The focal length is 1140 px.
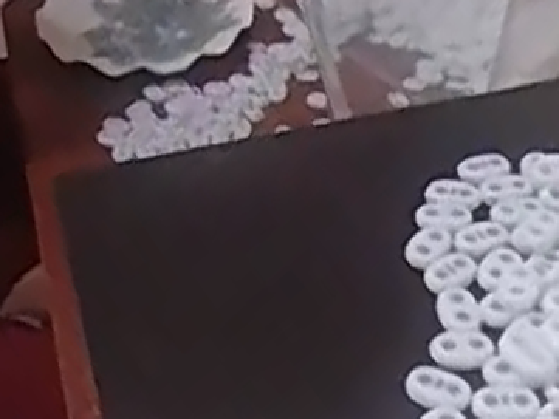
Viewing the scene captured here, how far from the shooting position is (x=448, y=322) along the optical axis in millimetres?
427

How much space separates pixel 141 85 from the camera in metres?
0.94

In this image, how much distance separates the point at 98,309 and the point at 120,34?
1.993 ft

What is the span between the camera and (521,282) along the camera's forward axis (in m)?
0.44

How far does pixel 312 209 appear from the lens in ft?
1.70

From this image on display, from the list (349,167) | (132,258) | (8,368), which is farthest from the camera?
(8,368)

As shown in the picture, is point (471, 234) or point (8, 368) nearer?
point (471, 234)

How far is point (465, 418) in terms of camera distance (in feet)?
1.29

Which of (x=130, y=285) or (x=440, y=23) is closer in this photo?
(x=130, y=285)

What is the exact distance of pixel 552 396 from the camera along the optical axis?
39.9 centimetres

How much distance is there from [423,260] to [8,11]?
77.5cm

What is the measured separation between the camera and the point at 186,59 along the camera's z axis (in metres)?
0.97

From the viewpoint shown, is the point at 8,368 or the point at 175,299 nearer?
the point at 175,299

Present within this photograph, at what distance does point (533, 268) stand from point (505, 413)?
72mm

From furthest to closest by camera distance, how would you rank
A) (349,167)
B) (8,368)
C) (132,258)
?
1. (8,368)
2. (349,167)
3. (132,258)

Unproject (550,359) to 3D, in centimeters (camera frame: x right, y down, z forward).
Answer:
(9.5, 5.3, 41.0)

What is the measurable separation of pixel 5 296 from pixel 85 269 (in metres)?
0.85

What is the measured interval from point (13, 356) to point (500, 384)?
606 millimetres

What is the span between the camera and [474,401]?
0.40 meters

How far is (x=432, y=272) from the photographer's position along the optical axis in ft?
1.47

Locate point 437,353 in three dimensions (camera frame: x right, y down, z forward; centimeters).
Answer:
(5.6, 5.1, 41.4)

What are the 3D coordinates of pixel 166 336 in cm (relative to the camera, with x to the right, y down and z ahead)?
(-4.7, 5.3, 47.4)

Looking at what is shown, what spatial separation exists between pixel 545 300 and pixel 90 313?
0.17m
